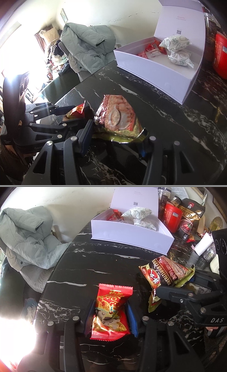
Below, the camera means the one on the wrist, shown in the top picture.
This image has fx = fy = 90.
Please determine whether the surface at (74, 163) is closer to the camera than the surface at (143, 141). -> Yes
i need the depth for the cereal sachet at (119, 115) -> Roughly 9.1 centimeters from the viewpoint.
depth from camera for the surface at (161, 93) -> It's about 16.3 centimeters away.
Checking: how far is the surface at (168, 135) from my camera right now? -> I'd say 10.8 centimeters.
